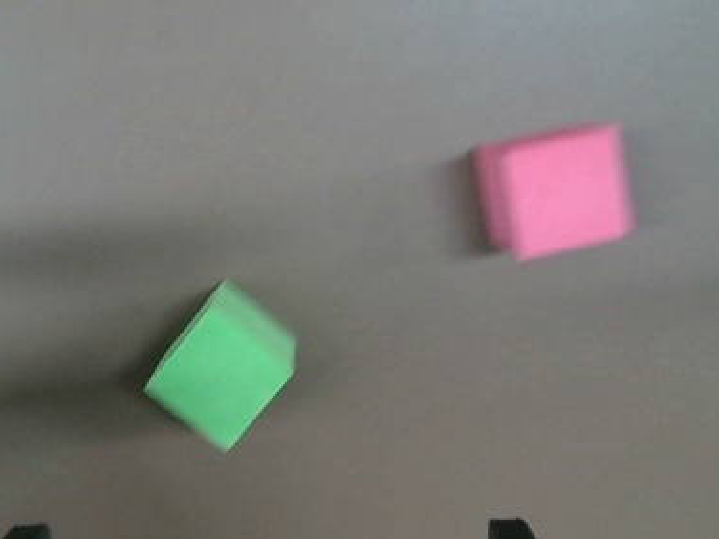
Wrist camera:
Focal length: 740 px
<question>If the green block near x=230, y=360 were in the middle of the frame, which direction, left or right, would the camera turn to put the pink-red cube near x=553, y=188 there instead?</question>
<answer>right</answer>
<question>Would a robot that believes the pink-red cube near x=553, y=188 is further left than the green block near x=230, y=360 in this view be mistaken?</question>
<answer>yes</answer>
